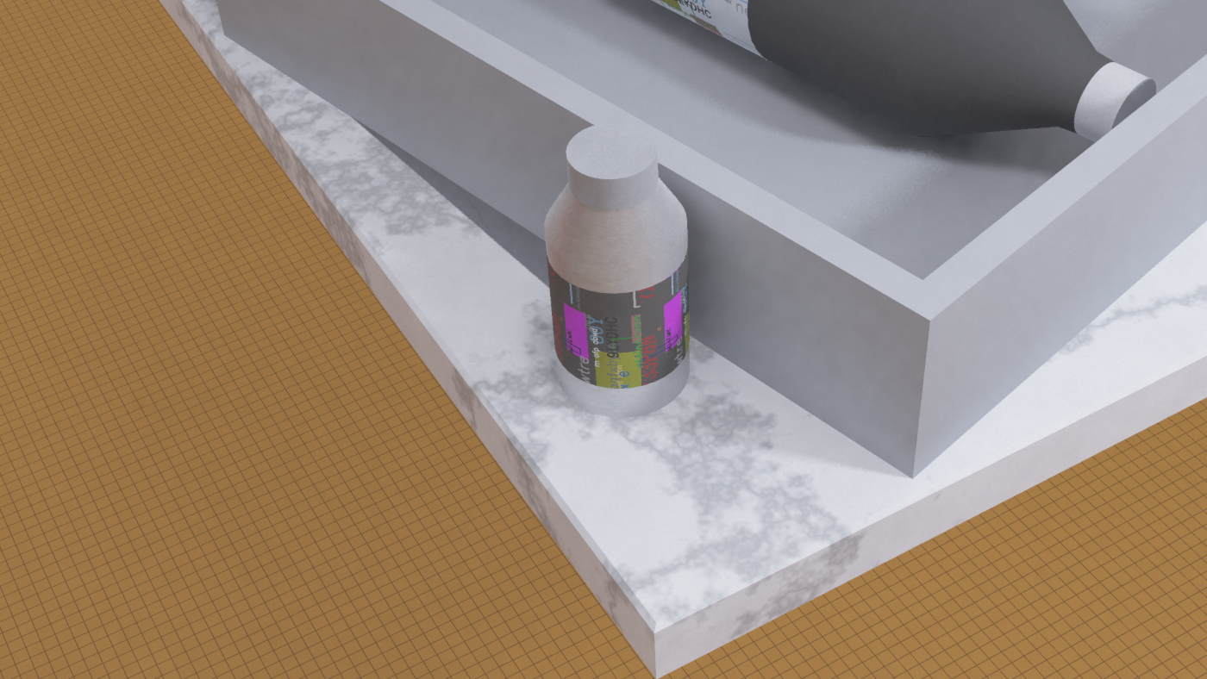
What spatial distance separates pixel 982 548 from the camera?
64.62 inches

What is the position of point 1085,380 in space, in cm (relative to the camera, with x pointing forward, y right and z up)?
(64.3, 17.3, -1.5)

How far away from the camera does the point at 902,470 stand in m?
0.615

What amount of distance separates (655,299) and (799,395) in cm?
6.9

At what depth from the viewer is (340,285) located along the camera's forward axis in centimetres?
194.2

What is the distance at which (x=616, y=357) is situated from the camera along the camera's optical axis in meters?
0.619

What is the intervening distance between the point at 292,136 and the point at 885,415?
303 mm

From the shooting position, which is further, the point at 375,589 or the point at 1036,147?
the point at 375,589

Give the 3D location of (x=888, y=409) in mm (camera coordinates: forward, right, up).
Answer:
(602, 96, -24)

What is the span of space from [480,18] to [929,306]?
33.1cm

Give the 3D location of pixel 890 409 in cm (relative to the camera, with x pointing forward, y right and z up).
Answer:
(60.2, 9.6, -2.4)

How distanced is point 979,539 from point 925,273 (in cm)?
101.3

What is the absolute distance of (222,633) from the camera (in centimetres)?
161.1

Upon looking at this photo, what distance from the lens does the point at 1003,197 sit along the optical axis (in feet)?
2.341

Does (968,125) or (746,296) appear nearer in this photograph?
(746,296)

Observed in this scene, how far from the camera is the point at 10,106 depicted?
7.244 feet

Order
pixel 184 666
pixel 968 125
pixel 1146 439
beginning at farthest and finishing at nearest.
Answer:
pixel 1146 439 → pixel 184 666 → pixel 968 125

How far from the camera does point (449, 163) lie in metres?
0.734

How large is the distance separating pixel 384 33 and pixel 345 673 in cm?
96.3

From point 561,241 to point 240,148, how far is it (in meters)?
1.596

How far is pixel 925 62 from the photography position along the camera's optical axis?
0.688 meters

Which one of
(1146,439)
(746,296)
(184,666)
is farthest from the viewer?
(1146,439)
